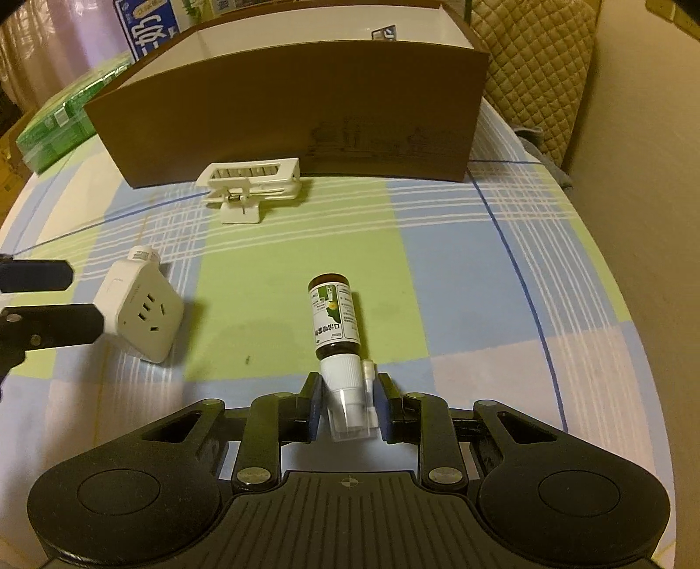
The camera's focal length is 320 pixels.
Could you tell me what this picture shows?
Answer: A black gripper reaches over a table with a checked cloth, where a small labelled bottle lies between its jaws, with a white plug adapter, a white plastic stand and a large brown box further back.
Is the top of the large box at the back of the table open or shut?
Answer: The top of the box is open.
How far are the spot at [453, 316] and the spray bottle at [335, 317] from each other? Reply in plain English.
Answer: I'd say 74mm.
Tell me: the brown box at [306, 110] or the spot at [481, 378], which is nearer the camera? Reply in plain English.
Answer: That would be the spot at [481, 378].
Depth estimate for the spot at [414, 148], please. Reply in plain English.
Answer: Estimated at 213mm.
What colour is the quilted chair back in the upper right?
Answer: The quilted chair back is a golden tan colour.
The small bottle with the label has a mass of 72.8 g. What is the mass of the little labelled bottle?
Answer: 72.8 g
